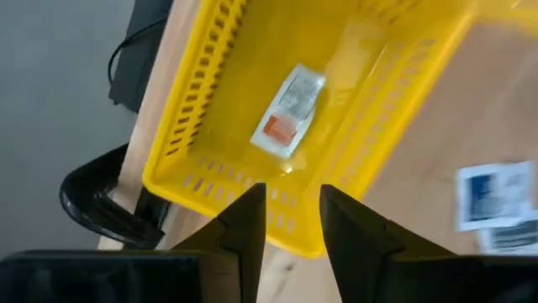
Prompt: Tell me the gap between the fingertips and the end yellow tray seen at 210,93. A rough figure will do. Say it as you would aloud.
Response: Eleven centimetres

